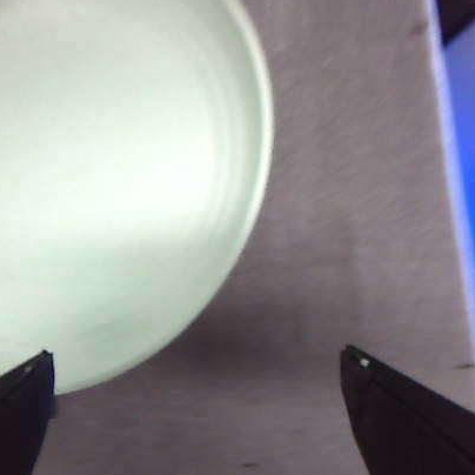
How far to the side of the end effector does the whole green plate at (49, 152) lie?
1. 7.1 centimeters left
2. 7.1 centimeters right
1.
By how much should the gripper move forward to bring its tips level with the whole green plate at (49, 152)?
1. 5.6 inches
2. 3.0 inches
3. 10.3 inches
1.
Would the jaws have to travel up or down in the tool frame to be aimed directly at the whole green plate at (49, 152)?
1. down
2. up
2.
